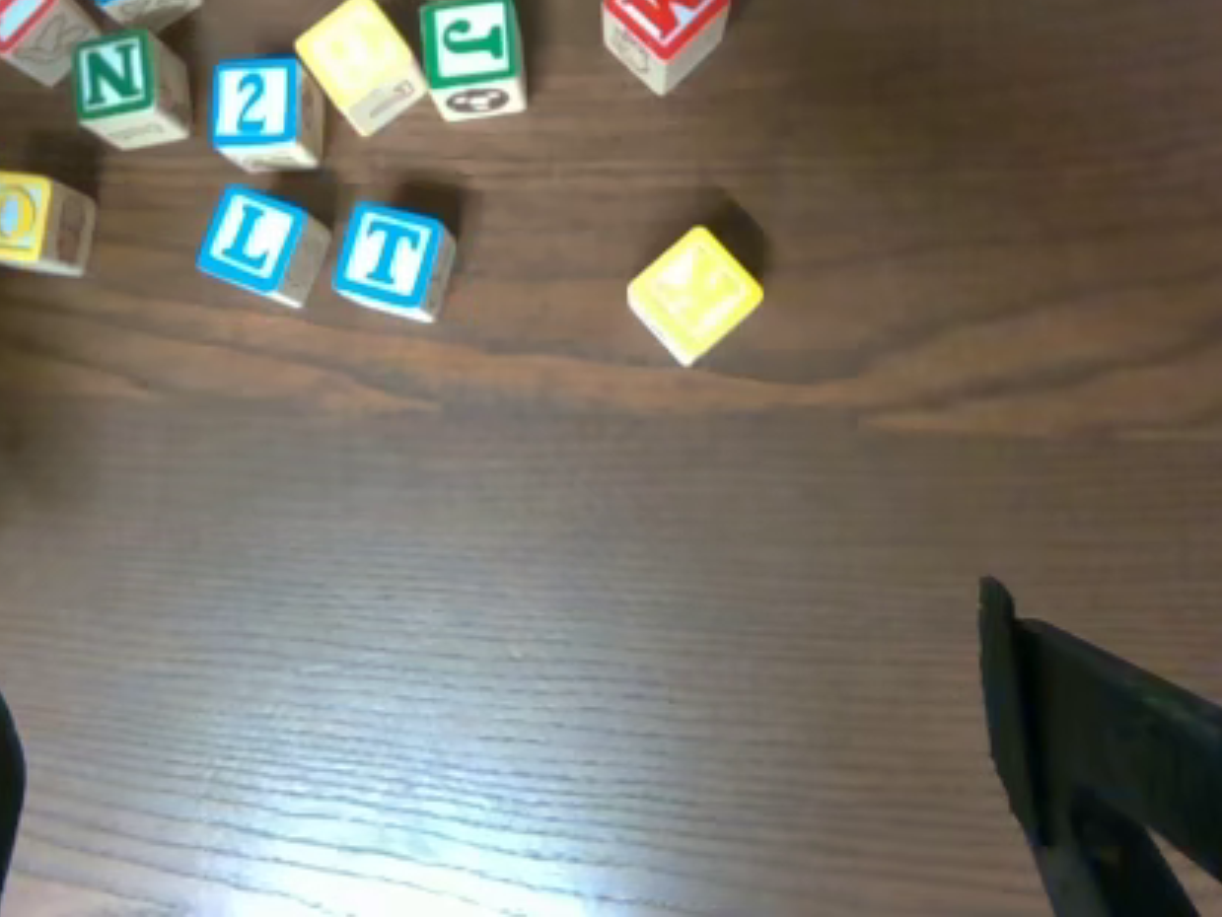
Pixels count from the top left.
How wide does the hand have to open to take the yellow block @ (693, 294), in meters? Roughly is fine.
0.03 m

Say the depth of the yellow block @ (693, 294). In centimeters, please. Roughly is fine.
29 cm

